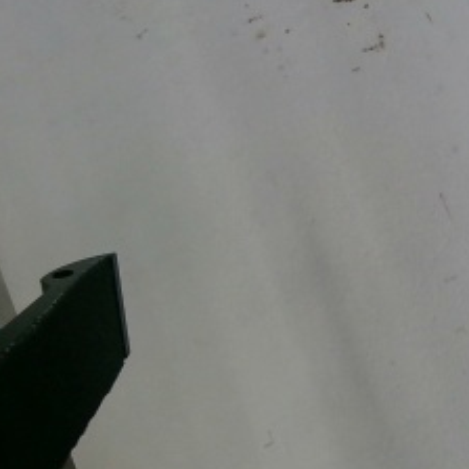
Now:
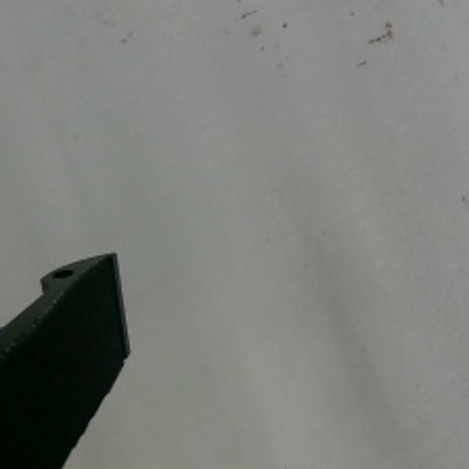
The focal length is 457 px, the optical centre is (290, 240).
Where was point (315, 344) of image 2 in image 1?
[301, 321]
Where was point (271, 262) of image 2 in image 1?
[265, 245]
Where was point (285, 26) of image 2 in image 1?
[288, 31]
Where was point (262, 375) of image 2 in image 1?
[252, 348]
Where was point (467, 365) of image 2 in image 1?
[438, 345]
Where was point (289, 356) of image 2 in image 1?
[278, 331]
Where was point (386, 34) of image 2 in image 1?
[378, 44]
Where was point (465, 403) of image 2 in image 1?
[435, 379]
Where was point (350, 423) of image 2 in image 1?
[330, 395]
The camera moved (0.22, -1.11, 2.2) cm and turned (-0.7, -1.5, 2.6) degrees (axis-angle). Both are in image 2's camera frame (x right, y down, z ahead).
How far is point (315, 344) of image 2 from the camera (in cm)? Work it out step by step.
Same point in image 1: (301, 321)
Lens distortion: small
Corrected for the turn = (301, 321) rotated by (0.7, 1.5, -2.6) degrees = (316, 314)
Shift in y = 314 - 344 = -30 px
Pixels from centre = 314 - 240 = 74 px
Depth = (focal length × move down - pixels from centre × move ahead) / shift = (457 × (-1.11) - 74 × 2.2) / (-30) = (-507.27 - 162.8) / (-30) = -670.07 / (-30) = 22.3 cm
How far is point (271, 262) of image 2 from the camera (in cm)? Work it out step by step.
Same point in image 1: (265, 245)
Lens distortion: small
Corrected for the turn = (265, 245) rotated by (0.7, 1.5, -2.6) degrees = (277, 240)
Shift in y = 240 - 262 = -22 px
Pixels from centre = 240 - 240 = 0 px
Depth = (focal length × move down - pixels from centre × move ahead) / shift = (457 × (-1.11) - 0 × 2.2) / (-22) = (-507.27 - 0) / (-22) = -507.27 / (-22) = 23.1 cm
